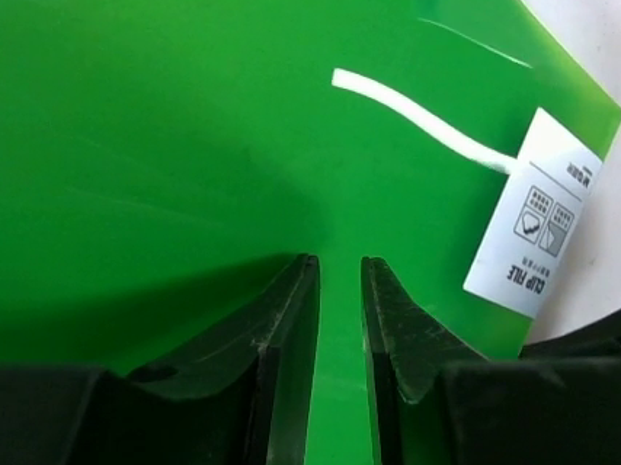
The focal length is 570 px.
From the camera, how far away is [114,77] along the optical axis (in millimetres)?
106

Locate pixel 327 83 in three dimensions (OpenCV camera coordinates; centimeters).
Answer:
(0.4, -3.6, 13.7)

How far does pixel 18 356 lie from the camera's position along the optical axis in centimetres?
11.2

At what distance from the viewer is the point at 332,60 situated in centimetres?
13.6

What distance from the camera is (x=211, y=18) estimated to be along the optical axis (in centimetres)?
11.3

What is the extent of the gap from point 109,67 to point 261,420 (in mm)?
70

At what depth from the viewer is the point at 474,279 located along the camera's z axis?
8.18 inches

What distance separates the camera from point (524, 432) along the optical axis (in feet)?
0.10

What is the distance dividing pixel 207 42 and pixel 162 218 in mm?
37

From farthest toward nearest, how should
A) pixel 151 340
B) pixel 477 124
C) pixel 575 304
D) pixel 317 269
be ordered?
pixel 575 304 → pixel 477 124 → pixel 317 269 → pixel 151 340

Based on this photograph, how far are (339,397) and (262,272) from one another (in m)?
0.06

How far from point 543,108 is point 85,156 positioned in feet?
0.54

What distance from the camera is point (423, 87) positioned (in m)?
0.16

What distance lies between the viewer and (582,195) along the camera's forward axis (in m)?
0.24

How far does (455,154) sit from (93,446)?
16.1 cm

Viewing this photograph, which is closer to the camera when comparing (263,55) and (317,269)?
(263,55)

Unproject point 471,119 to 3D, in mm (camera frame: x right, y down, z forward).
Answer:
(52, -37, 180)

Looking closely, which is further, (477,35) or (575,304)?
(575,304)

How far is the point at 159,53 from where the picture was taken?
10.9cm

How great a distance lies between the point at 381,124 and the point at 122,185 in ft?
0.24

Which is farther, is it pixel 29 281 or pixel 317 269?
pixel 317 269

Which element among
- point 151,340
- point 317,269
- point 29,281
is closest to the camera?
point 29,281

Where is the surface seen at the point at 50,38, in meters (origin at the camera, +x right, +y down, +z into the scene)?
(-0.043, -0.032, 0.097)
